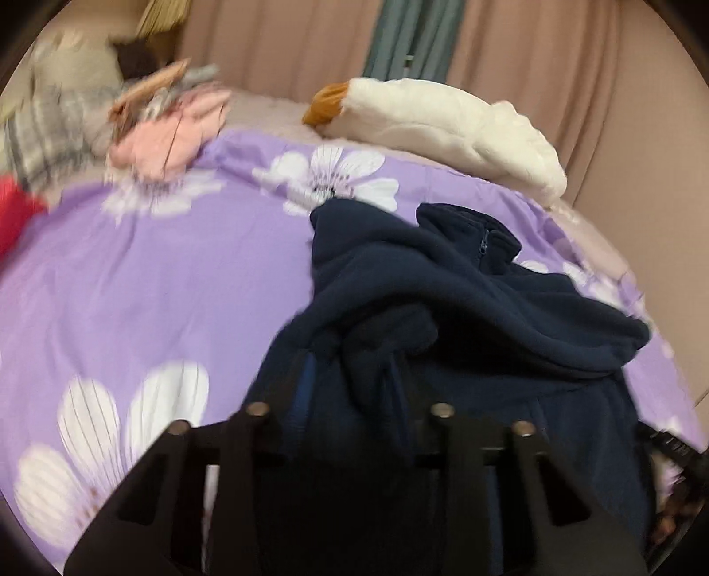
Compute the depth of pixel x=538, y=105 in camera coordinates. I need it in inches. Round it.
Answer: 34 in.
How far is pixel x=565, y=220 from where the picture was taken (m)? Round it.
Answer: 0.50 m.
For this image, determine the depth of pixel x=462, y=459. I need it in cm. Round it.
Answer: 5 cm.
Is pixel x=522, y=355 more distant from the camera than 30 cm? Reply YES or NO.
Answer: NO.
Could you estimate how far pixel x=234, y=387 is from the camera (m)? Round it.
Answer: 0.15 m.
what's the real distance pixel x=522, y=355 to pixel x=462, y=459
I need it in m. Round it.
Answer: 0.13 m.
